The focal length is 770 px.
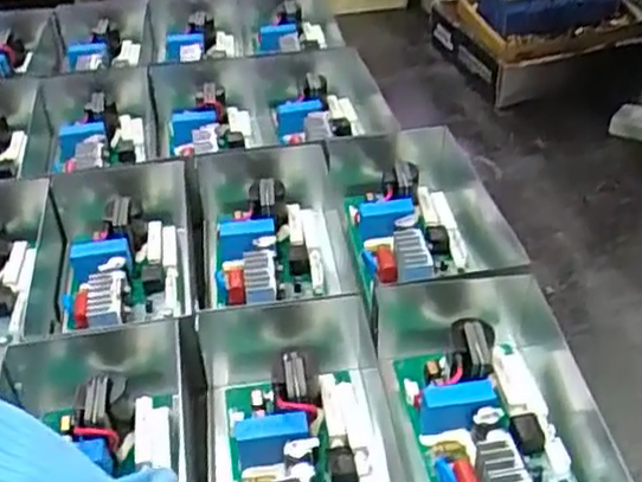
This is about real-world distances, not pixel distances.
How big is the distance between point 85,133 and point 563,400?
488mm

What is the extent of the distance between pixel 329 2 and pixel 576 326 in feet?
1.912

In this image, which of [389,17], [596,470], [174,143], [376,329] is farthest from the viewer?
[389,17]

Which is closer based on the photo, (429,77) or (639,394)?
(639,394)

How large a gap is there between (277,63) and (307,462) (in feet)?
1.610

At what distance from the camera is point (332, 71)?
2.612 ft

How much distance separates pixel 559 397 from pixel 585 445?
0.126ft

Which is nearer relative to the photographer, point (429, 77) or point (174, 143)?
point (174, 143)

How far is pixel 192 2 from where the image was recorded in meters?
0.931

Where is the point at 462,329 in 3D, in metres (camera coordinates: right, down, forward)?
(0.090, 0.056, 0.489)

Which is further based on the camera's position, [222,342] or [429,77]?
[429,77]

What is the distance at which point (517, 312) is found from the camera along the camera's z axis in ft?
1.756

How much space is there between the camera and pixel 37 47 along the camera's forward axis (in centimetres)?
92.4

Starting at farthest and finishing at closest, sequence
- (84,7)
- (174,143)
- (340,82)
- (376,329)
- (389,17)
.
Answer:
(389,17) > (84,7) > (340,82) > (174,143) > (376,329)

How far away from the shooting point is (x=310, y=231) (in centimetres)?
66.2

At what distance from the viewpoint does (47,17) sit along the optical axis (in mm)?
898

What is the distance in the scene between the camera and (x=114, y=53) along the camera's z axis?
0.905 meters

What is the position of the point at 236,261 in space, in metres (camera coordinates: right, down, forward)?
(-0.064, 0.015, 0.577)

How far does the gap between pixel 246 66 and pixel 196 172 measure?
22.0 cm

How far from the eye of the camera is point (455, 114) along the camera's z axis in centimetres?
80.8

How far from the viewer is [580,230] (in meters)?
0.666

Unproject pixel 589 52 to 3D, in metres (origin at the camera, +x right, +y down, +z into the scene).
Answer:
(0.305, -0.214, 0.873)

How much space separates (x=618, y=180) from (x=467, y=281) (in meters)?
0.272
